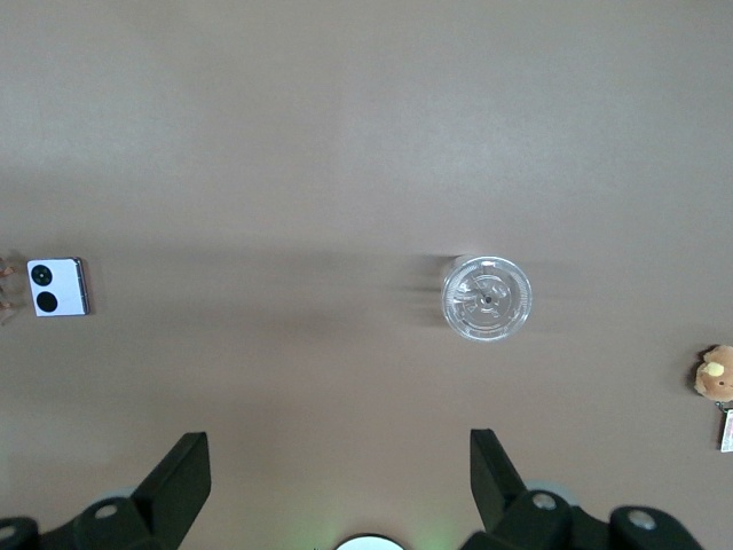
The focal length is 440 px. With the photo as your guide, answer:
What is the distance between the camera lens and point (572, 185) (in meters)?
0.599

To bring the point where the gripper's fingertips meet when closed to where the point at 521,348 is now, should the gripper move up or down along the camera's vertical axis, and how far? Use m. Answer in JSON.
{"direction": "down", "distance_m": 0.046}

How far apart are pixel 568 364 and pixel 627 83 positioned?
0.391 m

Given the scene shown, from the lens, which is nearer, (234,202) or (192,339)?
(234,202)

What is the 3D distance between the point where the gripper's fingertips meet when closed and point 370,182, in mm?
488

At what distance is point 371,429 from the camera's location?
2.247ft

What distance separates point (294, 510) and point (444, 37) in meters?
0.743

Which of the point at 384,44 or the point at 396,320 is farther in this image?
the point at 396,320

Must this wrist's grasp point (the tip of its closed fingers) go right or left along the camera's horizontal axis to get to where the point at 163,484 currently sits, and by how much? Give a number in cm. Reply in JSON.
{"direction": "left", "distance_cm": 4.4}

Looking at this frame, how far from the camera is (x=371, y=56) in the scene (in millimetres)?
581

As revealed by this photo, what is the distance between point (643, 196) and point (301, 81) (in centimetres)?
48.7

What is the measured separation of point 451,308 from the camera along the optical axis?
1.639ft

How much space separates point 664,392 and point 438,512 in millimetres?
391

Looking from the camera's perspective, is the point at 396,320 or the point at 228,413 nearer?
the point at 396,320

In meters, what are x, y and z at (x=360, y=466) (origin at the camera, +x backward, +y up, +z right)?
(-0.699, -0.301, -0.015)

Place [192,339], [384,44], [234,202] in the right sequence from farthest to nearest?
1. [192,339]
2. [234,202]
3. [384,44]

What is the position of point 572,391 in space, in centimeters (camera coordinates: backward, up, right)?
(-65.5, -17.0, 30.1)

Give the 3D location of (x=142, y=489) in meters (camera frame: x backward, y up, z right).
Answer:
(-0.114, -0.055, -0.059)

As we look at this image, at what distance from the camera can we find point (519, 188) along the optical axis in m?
0.604

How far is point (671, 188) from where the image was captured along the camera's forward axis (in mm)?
592

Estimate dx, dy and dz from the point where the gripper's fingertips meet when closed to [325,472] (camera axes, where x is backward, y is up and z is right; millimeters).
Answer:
(-540, -253, -59)

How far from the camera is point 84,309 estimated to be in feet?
2.134

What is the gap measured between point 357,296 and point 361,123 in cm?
24.0

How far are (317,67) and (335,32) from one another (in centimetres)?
4.8

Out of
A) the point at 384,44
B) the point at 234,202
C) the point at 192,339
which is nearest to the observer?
the point at 384,44

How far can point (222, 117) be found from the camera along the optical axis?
607 millimetres

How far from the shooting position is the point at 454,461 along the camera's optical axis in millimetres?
688
